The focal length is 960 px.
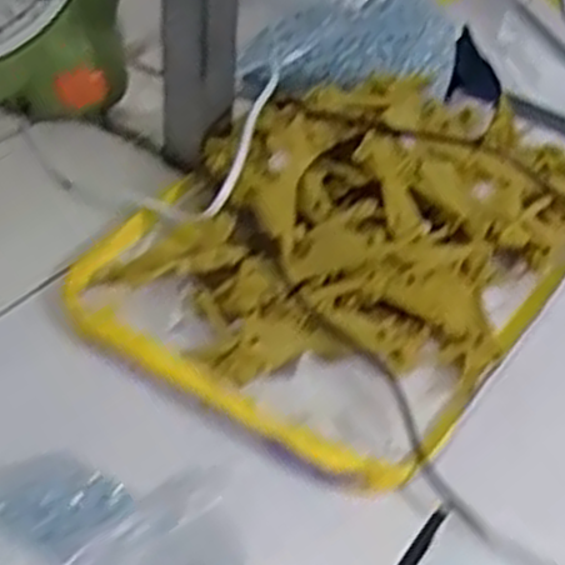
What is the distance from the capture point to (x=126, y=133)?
59.7 centimetres

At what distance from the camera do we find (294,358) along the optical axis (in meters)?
0.448

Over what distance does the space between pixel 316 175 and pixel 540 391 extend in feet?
0.528

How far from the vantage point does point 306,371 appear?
1.456ft

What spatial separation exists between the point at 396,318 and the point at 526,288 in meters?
0.082

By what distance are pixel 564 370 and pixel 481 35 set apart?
379 millimetres

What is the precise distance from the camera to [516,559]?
0.226m

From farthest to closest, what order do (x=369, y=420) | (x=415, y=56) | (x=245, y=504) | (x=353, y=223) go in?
1. (x=415, y=56)
2. (x=353, y=223)
3. (x=369, y=420)
4. (x=245, y=504)

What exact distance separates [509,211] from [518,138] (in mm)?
77

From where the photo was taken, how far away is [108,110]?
60.0 centimetres

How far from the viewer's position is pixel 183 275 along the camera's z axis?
0.467 m

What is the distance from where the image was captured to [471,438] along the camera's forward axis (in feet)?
1.404

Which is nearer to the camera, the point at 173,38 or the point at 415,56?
the point at 173,38

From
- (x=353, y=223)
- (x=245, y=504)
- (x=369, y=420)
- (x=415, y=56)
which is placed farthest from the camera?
(x=415, y=56)

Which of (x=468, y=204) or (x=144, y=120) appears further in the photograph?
(x=144, y=120)

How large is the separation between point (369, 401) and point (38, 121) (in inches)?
11.38

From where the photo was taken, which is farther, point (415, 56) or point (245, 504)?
point (415, 56)

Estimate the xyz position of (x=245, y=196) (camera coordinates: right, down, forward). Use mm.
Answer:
(-19, -43, 491)

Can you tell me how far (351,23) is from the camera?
0.601 meters

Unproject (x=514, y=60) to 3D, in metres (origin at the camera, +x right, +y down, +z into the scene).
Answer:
(0.185, -0.176, 0.774)

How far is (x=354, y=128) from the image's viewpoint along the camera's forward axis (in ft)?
1.692

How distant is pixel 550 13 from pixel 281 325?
0.379 m

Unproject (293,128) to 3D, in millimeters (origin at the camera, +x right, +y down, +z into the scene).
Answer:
(6, -81, 510)
